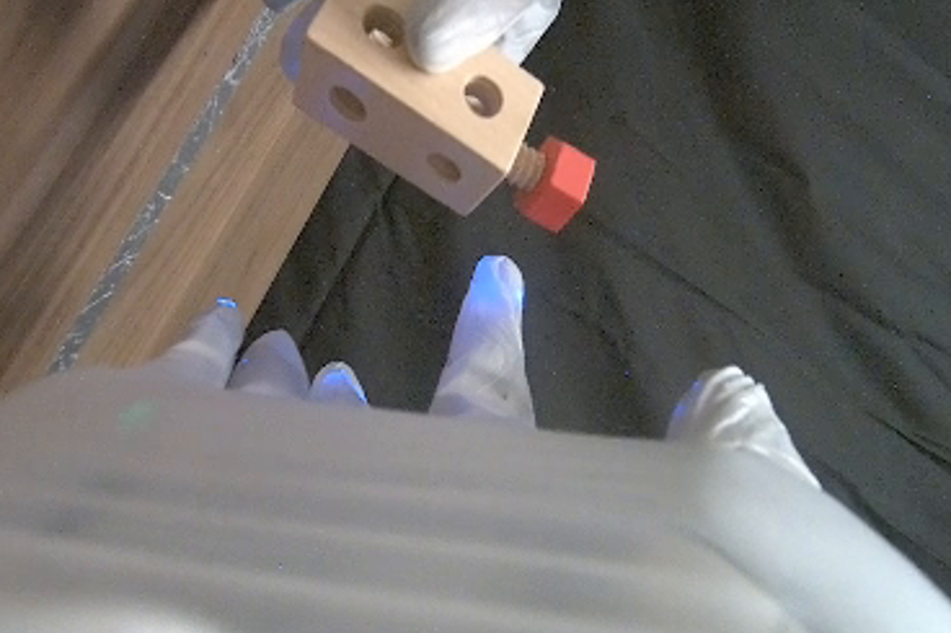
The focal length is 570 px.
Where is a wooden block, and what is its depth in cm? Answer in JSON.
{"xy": [440, 125], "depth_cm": 15.6}
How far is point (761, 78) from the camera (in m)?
0.66
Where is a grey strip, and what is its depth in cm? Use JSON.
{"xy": [210, 117], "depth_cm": 29.8}
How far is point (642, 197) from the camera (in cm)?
62.4
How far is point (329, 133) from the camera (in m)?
0.49
